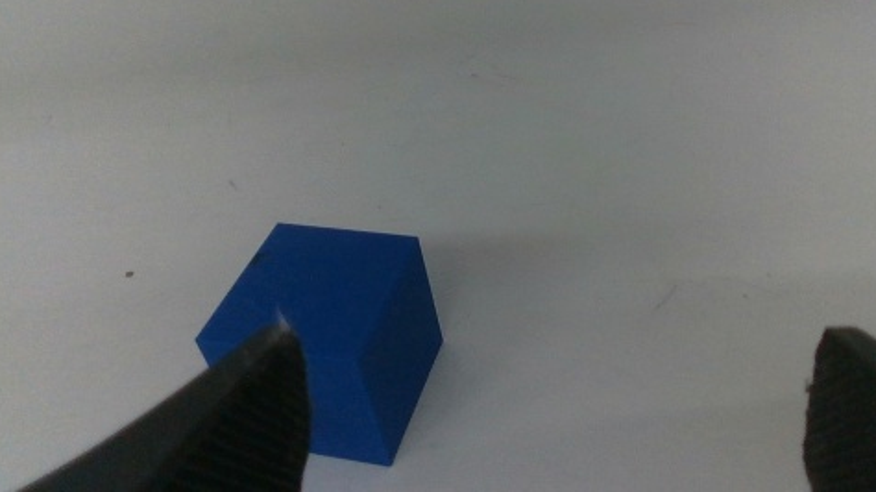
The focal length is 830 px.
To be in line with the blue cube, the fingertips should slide 0.058 metres left.
